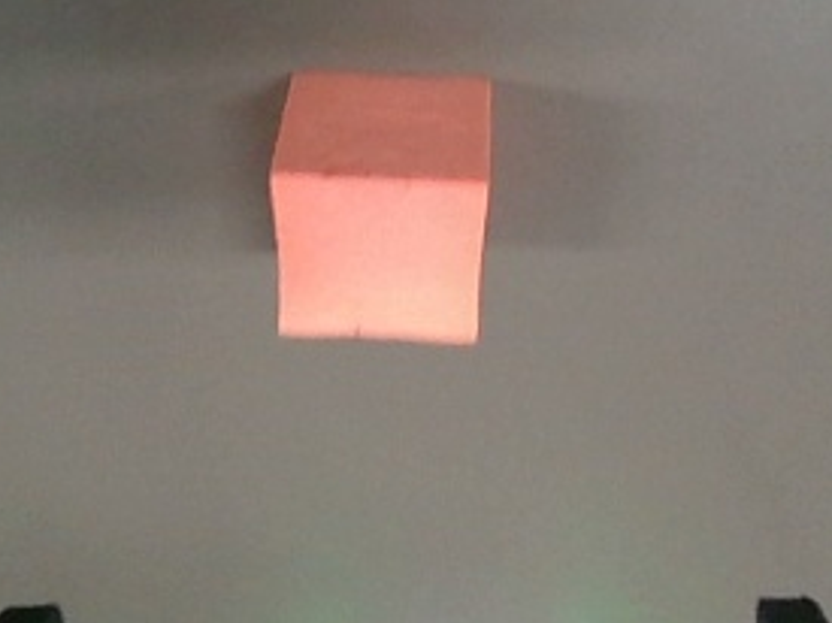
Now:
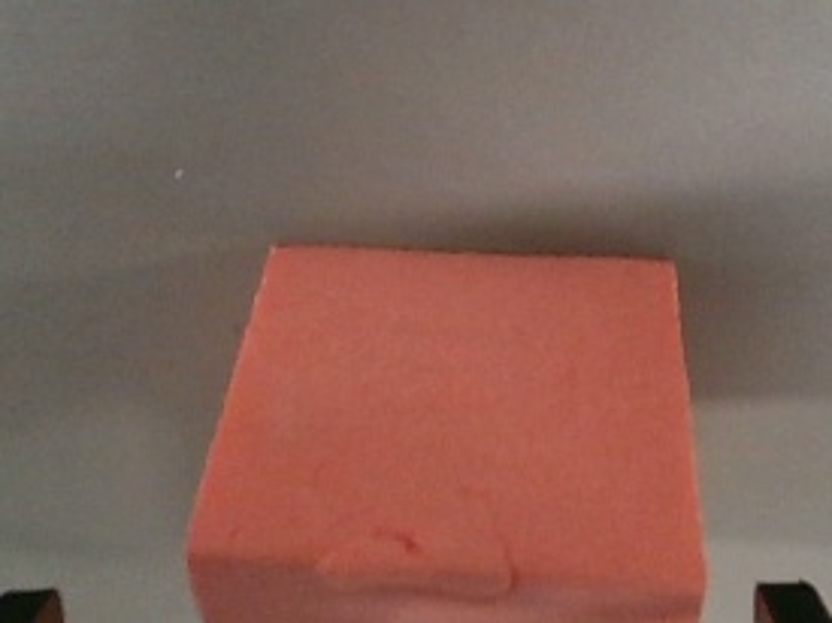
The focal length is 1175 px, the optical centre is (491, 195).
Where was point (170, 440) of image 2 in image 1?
[238, 172]
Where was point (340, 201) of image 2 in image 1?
[338, 36]
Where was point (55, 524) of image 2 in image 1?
[166, 227]
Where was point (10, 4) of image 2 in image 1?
out of view
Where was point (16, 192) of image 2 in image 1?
[177, 28]
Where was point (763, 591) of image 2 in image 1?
on the gripper
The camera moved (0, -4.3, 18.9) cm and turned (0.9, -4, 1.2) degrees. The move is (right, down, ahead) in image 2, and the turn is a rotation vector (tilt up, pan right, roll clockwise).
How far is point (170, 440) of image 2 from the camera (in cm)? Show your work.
In image 1: (238, 172)
Lens distortion: small
With the camera's turn undone = (238, 172) rotated by (-0.9, 4, -1.2) degrees = (322, 195)
Parallax in y = 195 - 440 = -245 px
Pixels from centre = 195 - 195 = 0 px
Depth = (focal length × move down - pixels from centre × move ahead) / parallax = (1175 × (-4.3) - 0 × 18.9) / (-245) = (-5052.5 - 0) / (-245) = -5052.5 / (-245) = 20.6 cm
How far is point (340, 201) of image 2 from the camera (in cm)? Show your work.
In image 1: (338, 36)
Lens distortion: small
With the camera's turn undone = (338, 36) rotated by (-0.9, 4, -1.2) degrees = (418, 58)
Parallax in y = 58 - 201 = -143 px
Pixels from centre = 58 - 195 = -137 px
Depth = (focal length × move down - pixels from centre × move ahead) / parallax = (1175 × (-4.3) - (-137) × 18.9) / (-143) = (-5052.5 - (-2589.3)) / (-143) = -2463.2 / (-143) = 17.2 cm
